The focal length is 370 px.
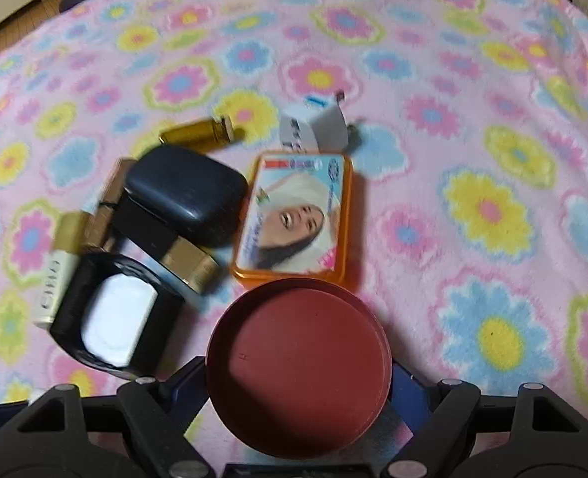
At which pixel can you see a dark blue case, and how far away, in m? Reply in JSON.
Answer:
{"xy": [187, 192], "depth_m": 0.208}

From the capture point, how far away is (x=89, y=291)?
203 millimetres

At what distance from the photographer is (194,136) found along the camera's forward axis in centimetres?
25.2

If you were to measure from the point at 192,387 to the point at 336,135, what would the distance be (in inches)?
6.80

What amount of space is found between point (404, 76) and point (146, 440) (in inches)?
12.00

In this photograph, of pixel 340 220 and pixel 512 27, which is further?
pixel 512 27

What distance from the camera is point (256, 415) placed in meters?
0.121

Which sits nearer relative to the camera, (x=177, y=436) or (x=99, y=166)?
(x=177, y=436)

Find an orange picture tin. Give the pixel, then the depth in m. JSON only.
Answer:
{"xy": [296, 217], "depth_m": 0.195}

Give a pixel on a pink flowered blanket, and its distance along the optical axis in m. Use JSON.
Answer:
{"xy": [491, 212], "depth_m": 0.208}

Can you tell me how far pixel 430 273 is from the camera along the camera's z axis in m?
0.193

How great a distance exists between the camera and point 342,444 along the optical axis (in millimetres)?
115

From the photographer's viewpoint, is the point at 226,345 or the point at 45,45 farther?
the point at 45,45

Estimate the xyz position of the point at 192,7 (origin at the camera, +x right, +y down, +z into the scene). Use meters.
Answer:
(-0.131, -0.303, 0.405)

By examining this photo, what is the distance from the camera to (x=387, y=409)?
0.161 meters

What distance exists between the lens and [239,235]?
0.645 ft

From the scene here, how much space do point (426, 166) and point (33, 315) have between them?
0.289m

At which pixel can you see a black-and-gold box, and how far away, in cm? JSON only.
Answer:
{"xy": [182, 252], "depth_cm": 19.8}

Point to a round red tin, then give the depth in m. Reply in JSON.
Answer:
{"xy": [299, 372], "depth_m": 0.127}

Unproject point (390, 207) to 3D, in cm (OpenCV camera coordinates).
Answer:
(5.7, -1.9, 21.7)

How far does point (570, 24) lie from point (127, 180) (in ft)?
1.895

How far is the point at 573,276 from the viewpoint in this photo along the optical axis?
0.182 metres

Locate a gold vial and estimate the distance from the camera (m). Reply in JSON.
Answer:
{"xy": [202, 132], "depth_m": 0.252}
